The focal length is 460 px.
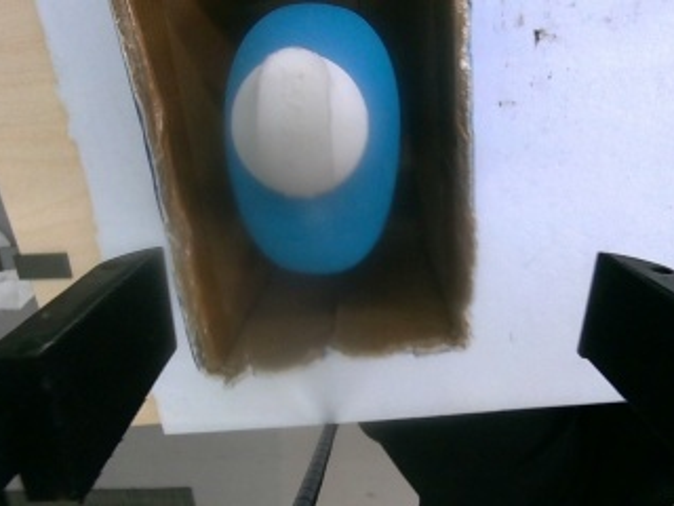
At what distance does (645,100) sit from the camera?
0.28 m

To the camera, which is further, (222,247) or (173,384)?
(173,384)

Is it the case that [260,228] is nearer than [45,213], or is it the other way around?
[260,228]

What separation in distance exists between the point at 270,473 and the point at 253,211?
1.18 meters

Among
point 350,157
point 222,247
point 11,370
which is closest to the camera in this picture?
point 11,370

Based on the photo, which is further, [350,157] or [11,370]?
[350,157]

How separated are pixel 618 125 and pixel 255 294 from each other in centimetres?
24.3

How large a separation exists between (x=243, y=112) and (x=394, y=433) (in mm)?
416

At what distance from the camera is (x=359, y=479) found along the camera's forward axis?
1164mm

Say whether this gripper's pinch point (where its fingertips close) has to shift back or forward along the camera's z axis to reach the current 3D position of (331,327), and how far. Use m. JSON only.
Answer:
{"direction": "forward", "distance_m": 0.065}

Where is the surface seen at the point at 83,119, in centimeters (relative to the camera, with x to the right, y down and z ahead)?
(-17.2, -9.0, 30.5)

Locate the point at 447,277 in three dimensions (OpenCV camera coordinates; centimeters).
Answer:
(4.0, 0.9, 16.7)

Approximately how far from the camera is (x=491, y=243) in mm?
309

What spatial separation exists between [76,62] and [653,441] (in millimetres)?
603

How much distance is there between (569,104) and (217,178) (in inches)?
8.73

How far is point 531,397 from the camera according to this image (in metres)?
0.34

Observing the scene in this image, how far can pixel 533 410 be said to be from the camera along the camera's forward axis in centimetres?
47.0

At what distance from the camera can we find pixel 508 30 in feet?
0.89

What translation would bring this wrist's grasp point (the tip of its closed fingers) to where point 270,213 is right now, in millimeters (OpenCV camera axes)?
(-28, -19, 24)

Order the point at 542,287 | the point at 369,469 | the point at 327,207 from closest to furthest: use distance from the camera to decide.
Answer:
the point at 327,207, the point at 542,287, the point at 369,469

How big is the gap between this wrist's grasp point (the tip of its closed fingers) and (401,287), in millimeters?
93

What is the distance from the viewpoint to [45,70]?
1.015 feet

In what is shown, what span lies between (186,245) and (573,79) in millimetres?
252

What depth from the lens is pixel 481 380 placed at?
0.34 meters

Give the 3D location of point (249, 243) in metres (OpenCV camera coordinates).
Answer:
(-0.043, -0.005, 0.222)

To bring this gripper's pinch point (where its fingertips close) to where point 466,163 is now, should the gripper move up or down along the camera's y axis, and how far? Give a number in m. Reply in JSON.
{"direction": "up", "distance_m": 0.034}

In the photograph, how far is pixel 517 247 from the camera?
0.31 meters
